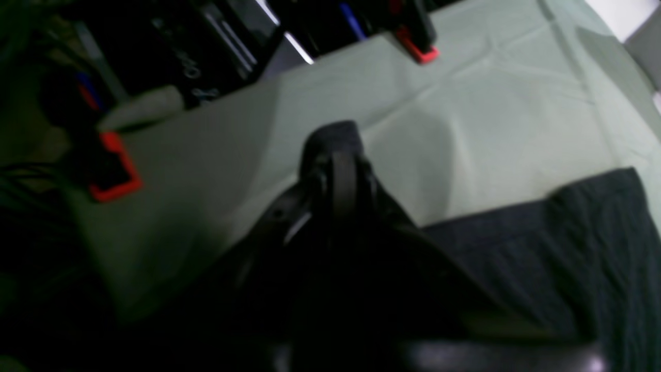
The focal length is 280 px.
Looking at point (556, 163) and point (611, 44), the one further back is point (611, 44).
Point (554, 203) appears at a camera distance of 295mm.
Measured from the camera, the farther of point (503, 160) and point (556, 101) is point (556, 101).
The depth at point (645, 191) is 334mm.
The distance between the lens and point (601, 18) is 494mm.
Between point (556, 101) and point (601, 18), the distance is 295mm.
